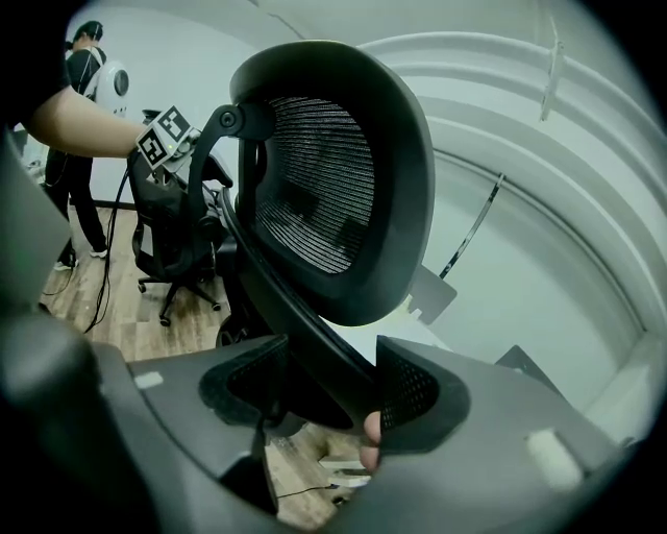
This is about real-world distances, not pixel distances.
> What's the straight distance from pixel (x=449, y=168) over to pixel (x=475, y=304)?
About 90.3 cm.
> So how far away from us is pixel (x=210, y=307) in this picture?
Looks like 97.0 cm.
> How far is pixel (x=461, y=332) from me, looking through this camera?
79.8 cm, roughly.
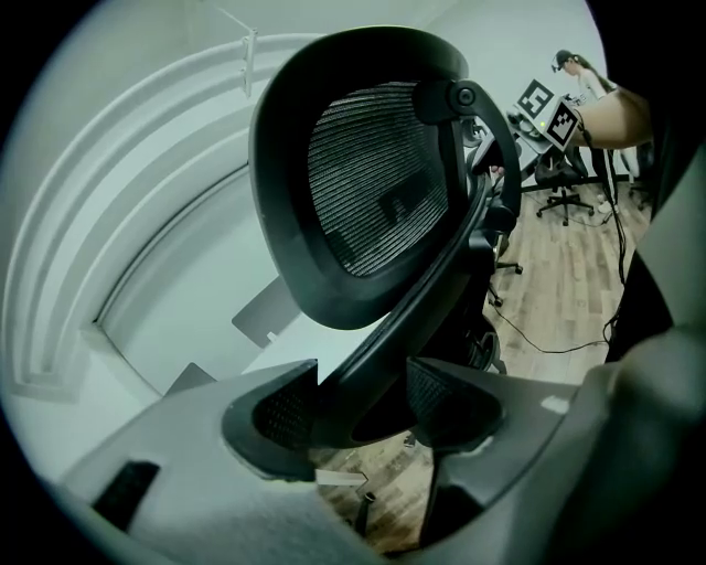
> What's the straight distance from pixel (x=266, y=294) over to pixel (x=288, y=307)?
About 13.9 cm.
> So how far away from us is pixel (x=266, y=294) in this picture?
Looks like 80.5 cm.
> How far is pixel (x=279, y=351) from me, looking through this camera?
72.5 cm, roughly.
